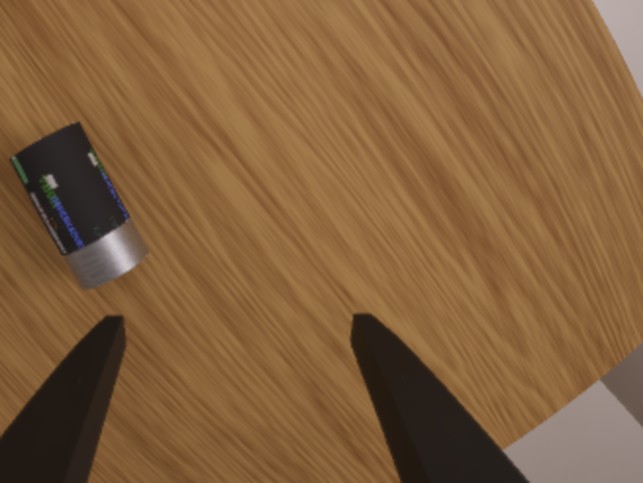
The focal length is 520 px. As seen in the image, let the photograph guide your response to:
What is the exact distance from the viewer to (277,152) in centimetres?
20.9

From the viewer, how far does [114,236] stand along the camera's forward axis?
187mm

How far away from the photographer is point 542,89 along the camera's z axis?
0.211 m

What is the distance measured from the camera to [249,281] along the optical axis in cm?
22.7

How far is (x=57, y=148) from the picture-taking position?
0.171 meters

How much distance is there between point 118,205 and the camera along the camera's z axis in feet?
0.630

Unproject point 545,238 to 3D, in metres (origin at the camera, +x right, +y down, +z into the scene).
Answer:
(0.108, 0.002, 0.234)

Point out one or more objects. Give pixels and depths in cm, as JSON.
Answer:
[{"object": "battery", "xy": [79, 207], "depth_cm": 17.8}]

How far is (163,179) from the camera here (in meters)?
0.208

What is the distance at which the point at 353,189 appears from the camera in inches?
8.56

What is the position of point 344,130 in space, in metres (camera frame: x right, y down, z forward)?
(0.010, -0.045, 0.209)
